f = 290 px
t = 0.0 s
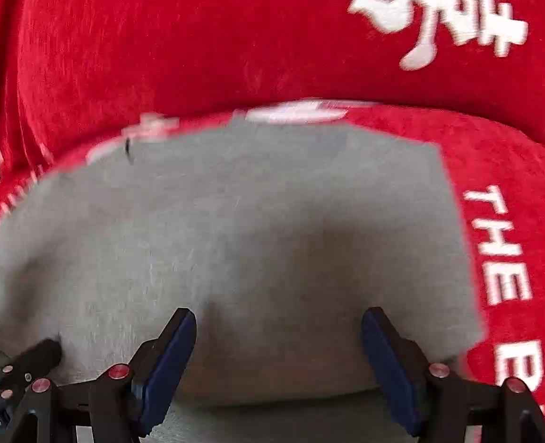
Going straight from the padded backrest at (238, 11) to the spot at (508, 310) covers 0.30 m.
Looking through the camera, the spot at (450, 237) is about 0.15 m away.
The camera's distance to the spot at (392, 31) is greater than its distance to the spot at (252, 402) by 0.09 m.
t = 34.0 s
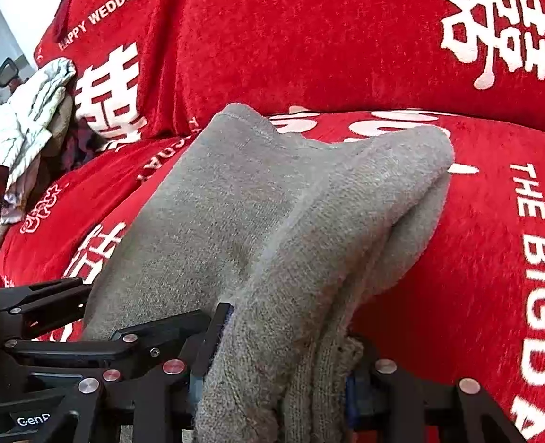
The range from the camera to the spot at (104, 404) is 0.06 m.
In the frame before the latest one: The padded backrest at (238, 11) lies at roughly 0.21 m from the camera.
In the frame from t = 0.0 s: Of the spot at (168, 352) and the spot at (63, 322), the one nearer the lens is the spot at (168, 352).
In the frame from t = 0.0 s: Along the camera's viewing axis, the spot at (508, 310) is 0.12 m out.
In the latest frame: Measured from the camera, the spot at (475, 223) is 0.20 m away.
